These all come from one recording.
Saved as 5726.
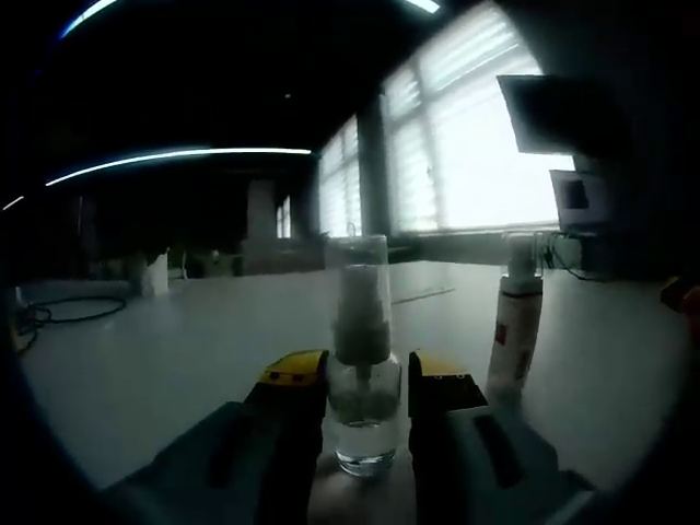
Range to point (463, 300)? 0.42 m
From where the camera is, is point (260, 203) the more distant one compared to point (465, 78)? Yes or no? yes
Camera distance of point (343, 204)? 3.22 m
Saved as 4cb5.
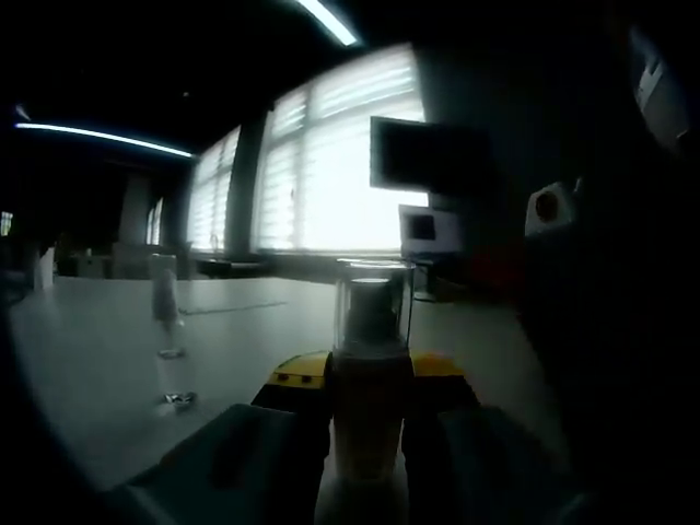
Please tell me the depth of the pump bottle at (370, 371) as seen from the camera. 0.09 m
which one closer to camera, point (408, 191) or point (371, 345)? point (371, 345)
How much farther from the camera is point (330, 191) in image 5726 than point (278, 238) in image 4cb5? 1.69 m
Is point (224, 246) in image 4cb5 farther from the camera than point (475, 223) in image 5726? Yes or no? yes
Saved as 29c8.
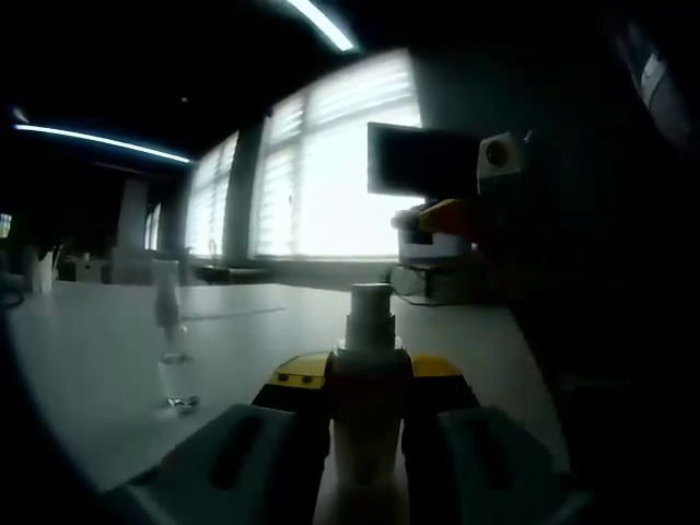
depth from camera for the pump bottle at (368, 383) 0.08 m
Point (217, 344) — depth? 0.28 m
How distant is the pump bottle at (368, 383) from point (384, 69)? 2.10 m
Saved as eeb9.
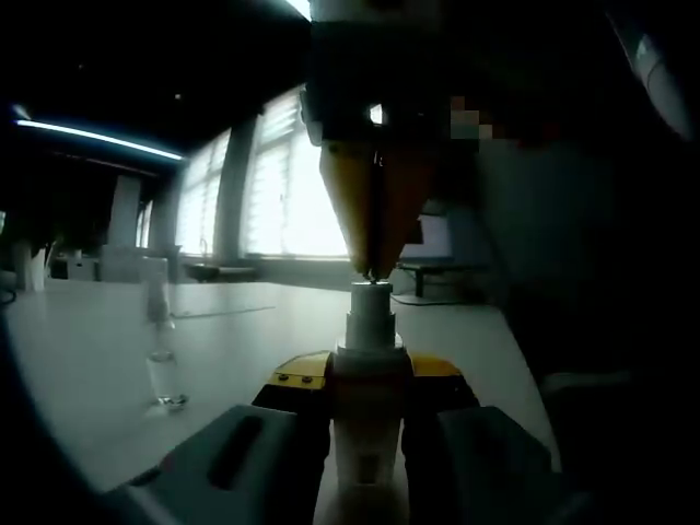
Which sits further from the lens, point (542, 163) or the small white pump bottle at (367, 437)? point (542, 163)
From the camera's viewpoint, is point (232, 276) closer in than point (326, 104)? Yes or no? no
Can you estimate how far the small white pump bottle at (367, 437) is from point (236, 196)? 2.47 m
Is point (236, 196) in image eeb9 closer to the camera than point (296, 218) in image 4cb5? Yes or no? no
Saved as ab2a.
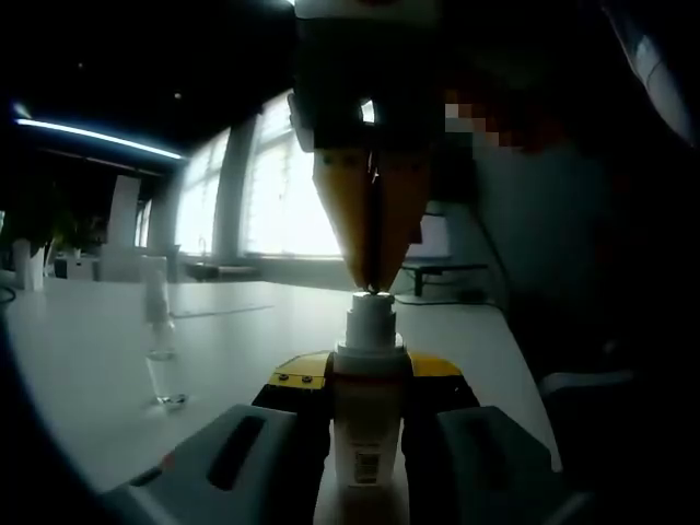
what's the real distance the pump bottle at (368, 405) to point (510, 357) 0.23 m
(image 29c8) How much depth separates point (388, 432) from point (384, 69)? 1.36 m
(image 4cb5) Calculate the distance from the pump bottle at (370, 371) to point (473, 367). 0.19 m
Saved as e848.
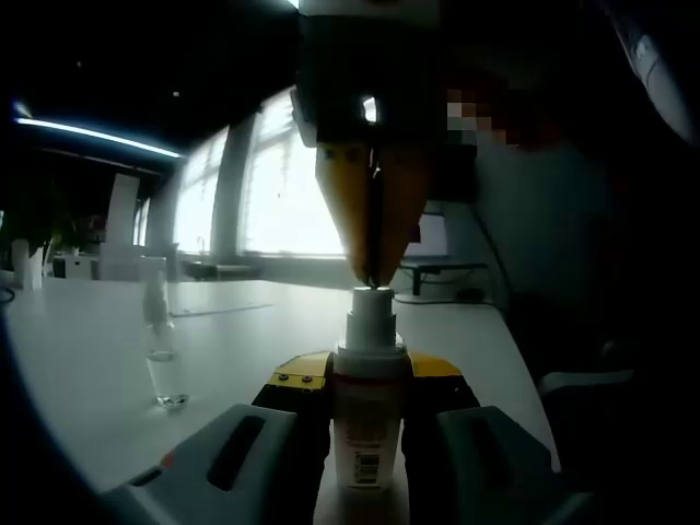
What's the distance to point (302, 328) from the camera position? 0.38 m
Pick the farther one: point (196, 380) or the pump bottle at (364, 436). point (196, 380)
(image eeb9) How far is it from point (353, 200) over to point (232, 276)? 1.89 m
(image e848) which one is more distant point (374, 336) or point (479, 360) point (479, 360)
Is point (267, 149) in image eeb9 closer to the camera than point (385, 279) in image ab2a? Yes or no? no
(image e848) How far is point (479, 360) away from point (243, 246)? 2.30 m
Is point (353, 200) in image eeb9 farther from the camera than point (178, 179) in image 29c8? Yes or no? no
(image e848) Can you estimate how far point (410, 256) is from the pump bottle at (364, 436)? 0.98 m
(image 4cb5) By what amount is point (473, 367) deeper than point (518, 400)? 0.09 m
